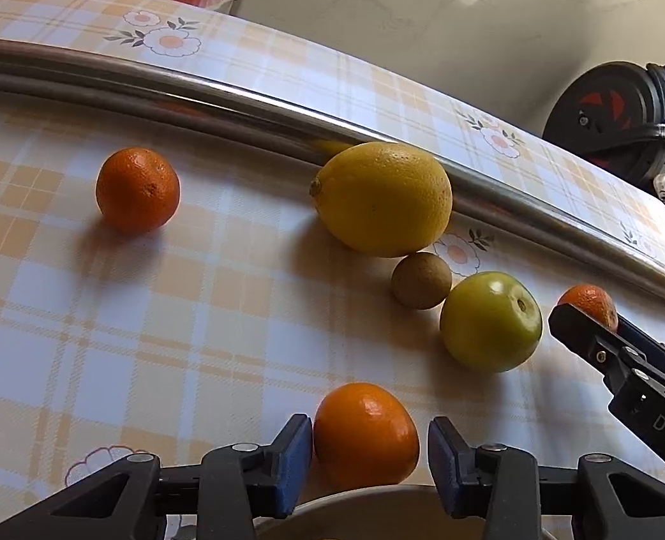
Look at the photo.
the surface at (351, 69) z distance from camera:
350 millimeters
viewer distance to the surface at (159, 5):
309 millimeters
measured depth of the surface at (54, 345):
150 millimeters
lens-to-surface at (410, 362) distance:
209 millimeters
the surface at (321, 273) range from camera:
218 millimeters
depth reading for the surface at (204, 427):
156 millimeters
true distance the surface at (54, 345) to the surface at (204, 427):
63 millimeters
measured depth of the surface at (224, 318):
185 millimeters
